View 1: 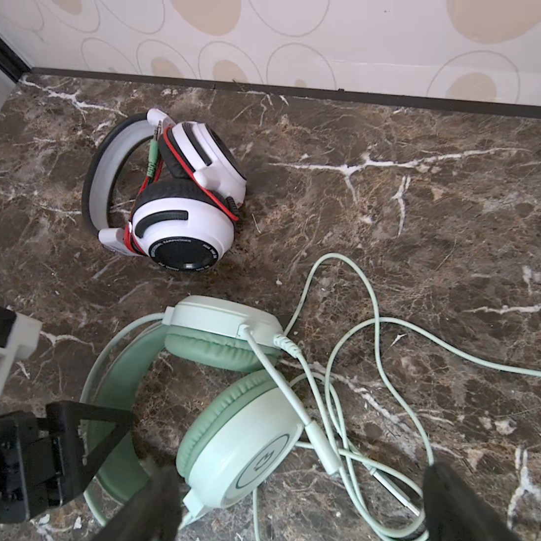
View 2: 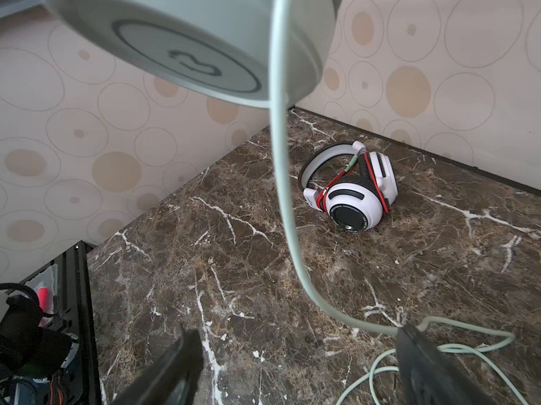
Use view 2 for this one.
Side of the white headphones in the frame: right.
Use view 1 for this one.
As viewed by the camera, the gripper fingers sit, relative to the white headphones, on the right.
